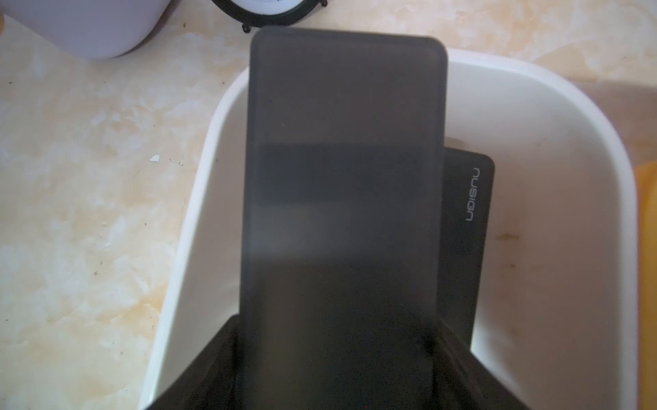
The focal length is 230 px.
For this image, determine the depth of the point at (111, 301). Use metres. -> Close to 0.156 metres.
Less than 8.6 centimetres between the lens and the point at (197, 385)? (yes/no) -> Yes.
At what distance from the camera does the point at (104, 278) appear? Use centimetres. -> Approximately 15.8 centimetres.
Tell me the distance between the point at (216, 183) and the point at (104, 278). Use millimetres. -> Just about 134 millimetres.
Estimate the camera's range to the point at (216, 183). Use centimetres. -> 10.0 centimetres from the camera.
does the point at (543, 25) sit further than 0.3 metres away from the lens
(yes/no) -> No.
